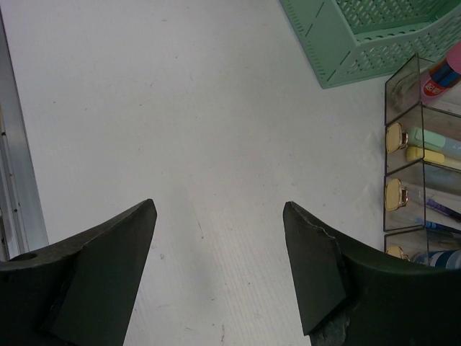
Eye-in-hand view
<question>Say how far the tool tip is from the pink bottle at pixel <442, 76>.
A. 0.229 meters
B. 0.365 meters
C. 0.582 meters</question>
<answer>B</answer>
